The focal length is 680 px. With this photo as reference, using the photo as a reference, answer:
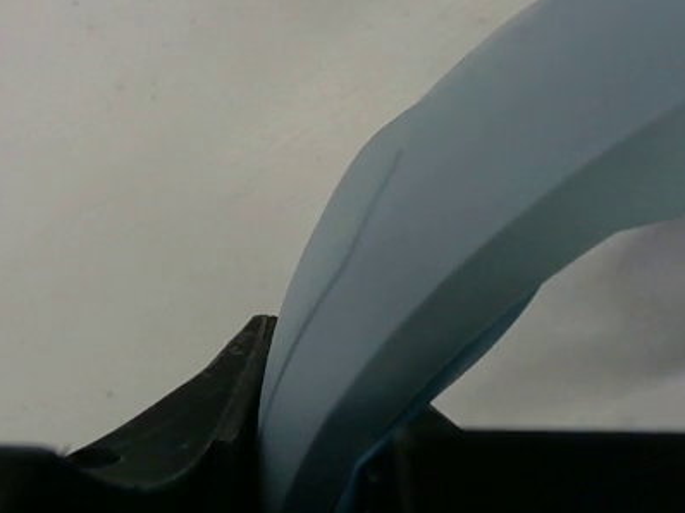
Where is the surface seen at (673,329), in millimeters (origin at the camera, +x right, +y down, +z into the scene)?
(138, 31, 281)

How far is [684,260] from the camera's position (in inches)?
10.75

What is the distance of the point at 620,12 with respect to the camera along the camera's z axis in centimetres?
6.6

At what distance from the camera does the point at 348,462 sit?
76 mm

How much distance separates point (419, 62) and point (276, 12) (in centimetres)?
6.7

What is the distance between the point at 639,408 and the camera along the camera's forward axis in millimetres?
293

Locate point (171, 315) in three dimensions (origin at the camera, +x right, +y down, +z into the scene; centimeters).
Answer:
(-8.8, 3.1, 34.6)

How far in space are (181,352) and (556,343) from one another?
18.6cm

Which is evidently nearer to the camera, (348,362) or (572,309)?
(348,362)

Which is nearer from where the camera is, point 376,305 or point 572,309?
point 376,305

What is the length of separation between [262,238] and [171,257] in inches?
2.03

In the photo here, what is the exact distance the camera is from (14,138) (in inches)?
13.55

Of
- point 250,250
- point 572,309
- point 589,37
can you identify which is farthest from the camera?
point 250,250

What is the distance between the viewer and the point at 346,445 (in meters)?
0.07

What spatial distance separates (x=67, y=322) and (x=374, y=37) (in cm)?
22.4

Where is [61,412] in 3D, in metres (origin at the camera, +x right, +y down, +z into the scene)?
(-0.162, 0.090, 0.383)

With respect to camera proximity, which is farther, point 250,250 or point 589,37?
point 250,250

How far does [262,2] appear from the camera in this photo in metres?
0.29

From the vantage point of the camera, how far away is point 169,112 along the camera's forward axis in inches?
12.50

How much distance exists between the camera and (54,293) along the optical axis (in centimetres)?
36.3

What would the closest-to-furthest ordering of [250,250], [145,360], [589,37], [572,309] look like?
[589,37]
[572,309]
[250,250]
[145,360]

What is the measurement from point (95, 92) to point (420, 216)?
29.1 cm
